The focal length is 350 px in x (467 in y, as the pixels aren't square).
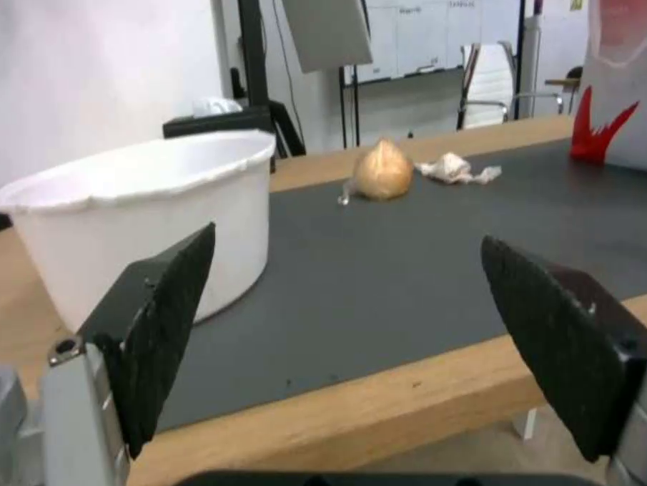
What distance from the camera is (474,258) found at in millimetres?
327

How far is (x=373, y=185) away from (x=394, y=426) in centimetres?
31.0

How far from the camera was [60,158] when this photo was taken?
71.6cm

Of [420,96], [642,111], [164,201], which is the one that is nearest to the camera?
[164,201]

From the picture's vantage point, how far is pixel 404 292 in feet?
0.958

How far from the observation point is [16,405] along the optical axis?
0.236ft

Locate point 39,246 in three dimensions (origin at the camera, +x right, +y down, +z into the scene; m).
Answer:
(-0.209, 0.002, 0.251)

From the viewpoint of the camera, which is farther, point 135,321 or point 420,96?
point 420,96

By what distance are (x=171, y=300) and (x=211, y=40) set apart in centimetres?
74.0

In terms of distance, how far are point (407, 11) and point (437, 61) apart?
15.39 inches

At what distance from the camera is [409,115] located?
3162 mm

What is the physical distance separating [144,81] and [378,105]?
2591 mm

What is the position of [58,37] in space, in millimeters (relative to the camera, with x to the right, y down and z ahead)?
(-520, -302, 669)

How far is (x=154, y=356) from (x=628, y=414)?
4.33 inches

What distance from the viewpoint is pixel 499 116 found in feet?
7.399

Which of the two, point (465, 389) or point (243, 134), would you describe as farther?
point (243, 134)

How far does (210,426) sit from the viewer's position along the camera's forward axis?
0.673 ft

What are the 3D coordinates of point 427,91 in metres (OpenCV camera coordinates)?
(0.943, -1.028, 3.145)

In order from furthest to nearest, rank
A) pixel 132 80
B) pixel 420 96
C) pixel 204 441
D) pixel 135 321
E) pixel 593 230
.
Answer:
pixel 420 96, pixel 132 80, pixel 593 230, pixel 204 441, pixel 135 321

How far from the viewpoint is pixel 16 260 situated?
44.8 centimetres

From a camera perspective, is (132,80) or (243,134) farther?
(132,80)

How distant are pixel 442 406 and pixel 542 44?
11.787ft

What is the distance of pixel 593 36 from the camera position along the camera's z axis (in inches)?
18.31
